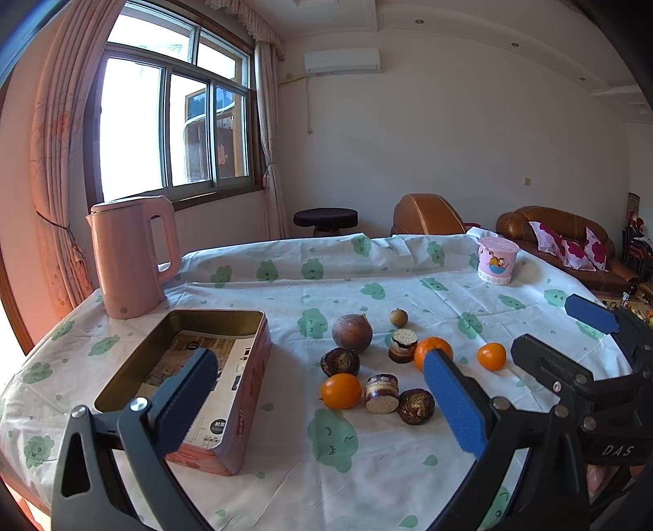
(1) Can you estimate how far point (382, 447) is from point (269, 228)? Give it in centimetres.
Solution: About 248.5 centimetres.
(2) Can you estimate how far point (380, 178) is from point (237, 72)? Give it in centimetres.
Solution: About 191.1 centimetres.
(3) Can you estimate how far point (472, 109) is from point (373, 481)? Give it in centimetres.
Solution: About 302.8 centimetres.
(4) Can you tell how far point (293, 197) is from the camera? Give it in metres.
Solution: About 2.634 metres.
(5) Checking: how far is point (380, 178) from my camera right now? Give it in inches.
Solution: About 94.1 inches.
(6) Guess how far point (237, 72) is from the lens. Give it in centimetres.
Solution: About 178.5 centimetres.
